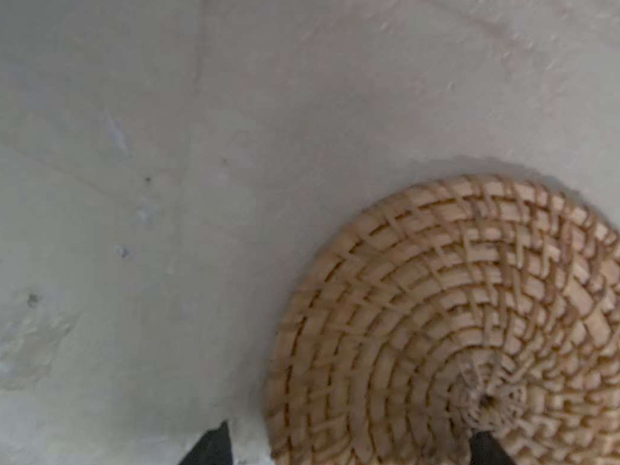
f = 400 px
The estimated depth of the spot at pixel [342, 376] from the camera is 3.9 inches.
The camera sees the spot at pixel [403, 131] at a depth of 4.0 inches.
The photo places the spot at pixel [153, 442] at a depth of 4.3 inches.
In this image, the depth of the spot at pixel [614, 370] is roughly 3.8 inches.
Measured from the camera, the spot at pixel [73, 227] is 4.2 inches away.
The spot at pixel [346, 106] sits 4.0 inches from the camera.
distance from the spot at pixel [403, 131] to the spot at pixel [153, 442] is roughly 3.9 inches
